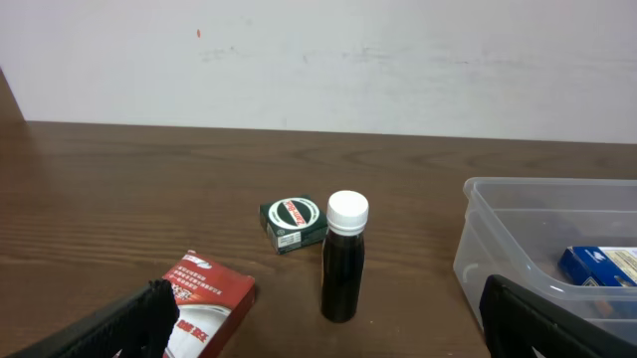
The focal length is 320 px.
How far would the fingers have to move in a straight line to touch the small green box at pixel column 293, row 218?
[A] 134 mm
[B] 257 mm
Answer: [B]
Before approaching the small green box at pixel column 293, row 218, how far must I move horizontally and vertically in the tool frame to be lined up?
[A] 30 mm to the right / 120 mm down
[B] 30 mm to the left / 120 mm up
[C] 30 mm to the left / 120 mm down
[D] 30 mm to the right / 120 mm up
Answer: [C]
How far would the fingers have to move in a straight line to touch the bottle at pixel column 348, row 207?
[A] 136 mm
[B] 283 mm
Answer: [A]
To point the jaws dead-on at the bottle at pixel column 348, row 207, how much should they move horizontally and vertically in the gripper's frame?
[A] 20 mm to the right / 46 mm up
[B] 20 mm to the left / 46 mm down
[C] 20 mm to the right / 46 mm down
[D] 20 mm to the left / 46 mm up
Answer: [C]
